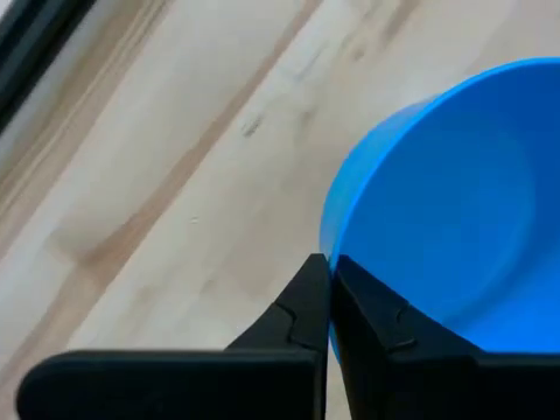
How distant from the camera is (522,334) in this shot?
139mm

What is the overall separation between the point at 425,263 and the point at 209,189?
13.1 centimetres

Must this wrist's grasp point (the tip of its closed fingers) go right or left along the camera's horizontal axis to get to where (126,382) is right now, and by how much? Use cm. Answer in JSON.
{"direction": "left", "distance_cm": 2.9}

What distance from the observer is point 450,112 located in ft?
0.411

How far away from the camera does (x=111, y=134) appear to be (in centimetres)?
22.2

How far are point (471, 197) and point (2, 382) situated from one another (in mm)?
283

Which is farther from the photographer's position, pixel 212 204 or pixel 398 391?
pixel 212 204

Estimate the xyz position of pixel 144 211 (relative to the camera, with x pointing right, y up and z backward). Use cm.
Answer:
(-8.0, -0.1, -22.6)

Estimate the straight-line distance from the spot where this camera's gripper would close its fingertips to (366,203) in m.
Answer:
0.035

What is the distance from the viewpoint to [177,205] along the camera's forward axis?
0.743 feet

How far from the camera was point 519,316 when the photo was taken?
142mm

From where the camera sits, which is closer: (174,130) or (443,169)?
(443,169)

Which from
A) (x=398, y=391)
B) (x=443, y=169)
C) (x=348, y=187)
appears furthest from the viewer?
(x=443, y=169)

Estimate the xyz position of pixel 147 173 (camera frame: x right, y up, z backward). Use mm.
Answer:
(-77, 21, -224)

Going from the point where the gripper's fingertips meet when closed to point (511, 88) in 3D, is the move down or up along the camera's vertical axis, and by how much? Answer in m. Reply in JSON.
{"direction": "up", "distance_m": 0.060}

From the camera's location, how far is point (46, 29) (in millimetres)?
208

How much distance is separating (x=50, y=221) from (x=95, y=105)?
0.238 ft

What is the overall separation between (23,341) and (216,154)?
16.3 centimetres

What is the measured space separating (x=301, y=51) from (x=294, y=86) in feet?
0.067

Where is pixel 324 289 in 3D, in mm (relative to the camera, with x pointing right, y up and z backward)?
(10, -17, -82)

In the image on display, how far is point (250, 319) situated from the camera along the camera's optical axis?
23.4cm

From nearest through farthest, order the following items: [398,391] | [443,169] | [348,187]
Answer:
[398,391] < [348,187] < [443,169]

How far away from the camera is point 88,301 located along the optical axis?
0.758ft

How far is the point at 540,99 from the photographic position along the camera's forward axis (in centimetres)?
12.0

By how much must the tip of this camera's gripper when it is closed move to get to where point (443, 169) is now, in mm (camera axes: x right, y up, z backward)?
(45, 35, -27)
